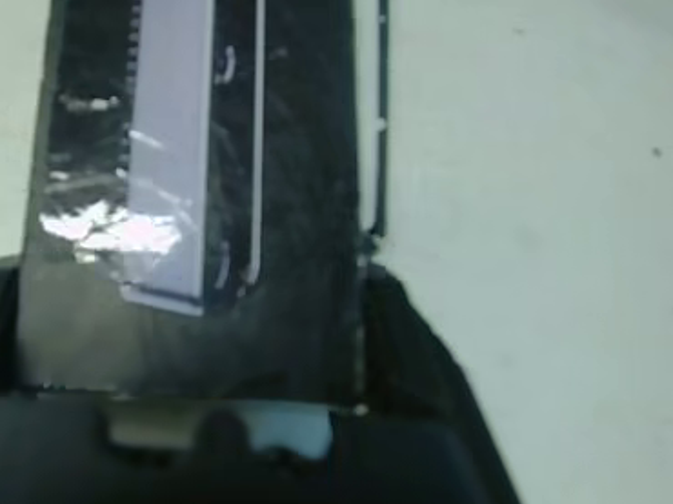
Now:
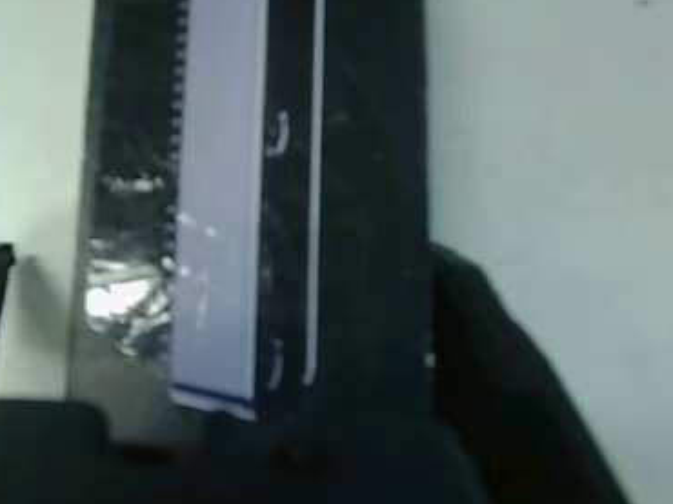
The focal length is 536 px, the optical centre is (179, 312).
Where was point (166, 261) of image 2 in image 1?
moved
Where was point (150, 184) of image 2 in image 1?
moved
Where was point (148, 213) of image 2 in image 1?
moved
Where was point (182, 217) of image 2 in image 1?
moved
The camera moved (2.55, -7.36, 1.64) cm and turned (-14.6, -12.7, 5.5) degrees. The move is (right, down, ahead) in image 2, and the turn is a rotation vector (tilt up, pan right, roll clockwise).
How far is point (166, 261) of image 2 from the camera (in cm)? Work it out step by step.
Match in image 1: it moved, so can't triangulate
Estimated depth ≈ 8.6 cm
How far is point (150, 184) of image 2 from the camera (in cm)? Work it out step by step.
Match in image 1: it moved, so can't triangulate
Estimated depth ≈ 8.8 cm
